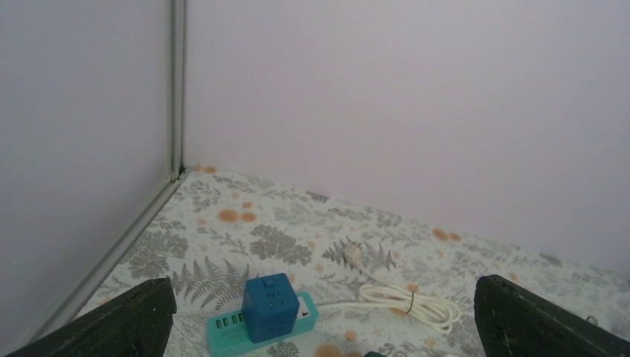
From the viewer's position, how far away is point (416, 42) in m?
0.571

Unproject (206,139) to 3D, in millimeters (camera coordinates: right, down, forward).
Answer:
(-249, -87, 731)

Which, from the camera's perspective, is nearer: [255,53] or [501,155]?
[255,53]

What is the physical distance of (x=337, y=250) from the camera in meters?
0.645

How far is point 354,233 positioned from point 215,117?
0.394 meters

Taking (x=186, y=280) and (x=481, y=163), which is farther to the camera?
(x=481, y=163)

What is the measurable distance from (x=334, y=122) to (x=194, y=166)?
357 millimetres

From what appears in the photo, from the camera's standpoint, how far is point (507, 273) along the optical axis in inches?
28.13

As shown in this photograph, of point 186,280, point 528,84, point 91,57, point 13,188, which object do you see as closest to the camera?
point 13,188

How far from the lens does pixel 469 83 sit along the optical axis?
59.9cm

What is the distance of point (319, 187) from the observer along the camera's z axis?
2.532 feet

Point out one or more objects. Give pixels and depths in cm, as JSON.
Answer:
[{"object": "loose white plug", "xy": [355, 251], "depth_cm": 61.9}]

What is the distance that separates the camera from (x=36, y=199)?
381 mm

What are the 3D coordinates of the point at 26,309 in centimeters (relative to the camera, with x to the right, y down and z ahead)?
(-37.1, 16.8, 40.7)

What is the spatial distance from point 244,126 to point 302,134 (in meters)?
0.129

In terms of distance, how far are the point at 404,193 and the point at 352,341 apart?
372 millimetres

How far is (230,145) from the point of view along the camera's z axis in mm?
733

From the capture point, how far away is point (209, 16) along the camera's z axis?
58.5 centimetres
